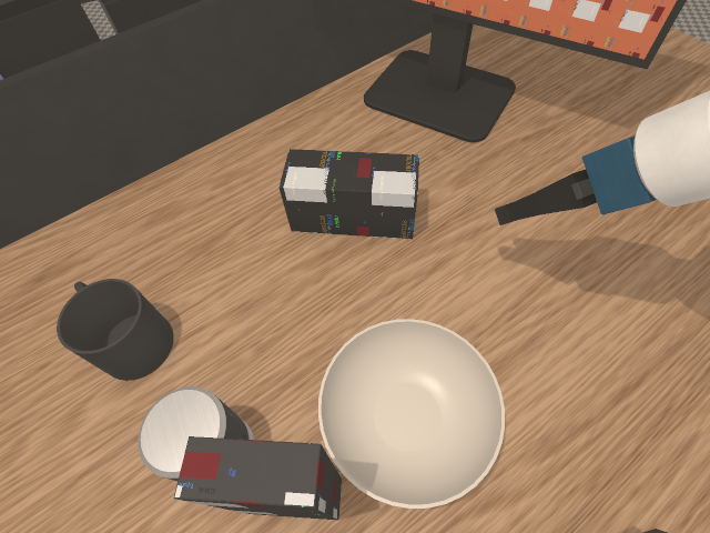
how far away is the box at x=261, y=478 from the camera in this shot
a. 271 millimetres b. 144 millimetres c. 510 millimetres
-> a.
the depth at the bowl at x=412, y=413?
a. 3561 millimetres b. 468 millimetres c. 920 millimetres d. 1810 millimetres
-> b.
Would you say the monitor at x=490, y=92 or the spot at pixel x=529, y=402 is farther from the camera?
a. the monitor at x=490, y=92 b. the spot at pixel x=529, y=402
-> a.
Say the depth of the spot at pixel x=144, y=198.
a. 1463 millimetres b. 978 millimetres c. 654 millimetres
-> c.
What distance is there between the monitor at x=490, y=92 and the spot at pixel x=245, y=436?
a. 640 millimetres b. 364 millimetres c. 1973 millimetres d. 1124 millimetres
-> a.
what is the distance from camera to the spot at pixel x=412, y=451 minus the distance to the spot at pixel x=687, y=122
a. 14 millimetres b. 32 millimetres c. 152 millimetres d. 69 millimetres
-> c.
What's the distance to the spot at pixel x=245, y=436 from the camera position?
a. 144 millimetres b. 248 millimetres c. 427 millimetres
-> c.
